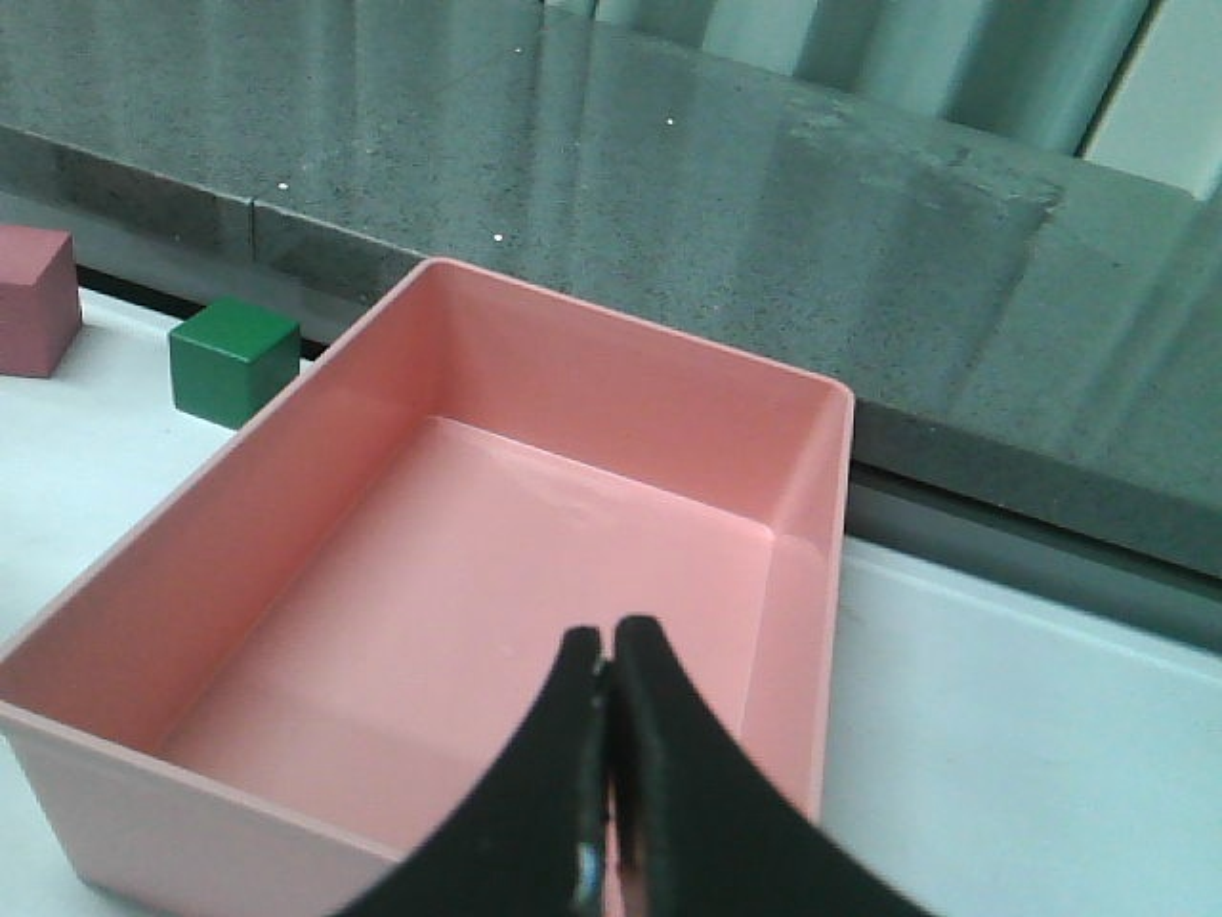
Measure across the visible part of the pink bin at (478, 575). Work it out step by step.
Actual size ≈ 26.9 cm
Edge pixels: (67, 588), (837, 588)
Size in the image = 837 − 67 = 770 px
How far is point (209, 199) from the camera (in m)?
0.534
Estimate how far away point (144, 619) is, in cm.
32.8
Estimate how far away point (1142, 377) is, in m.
0.598
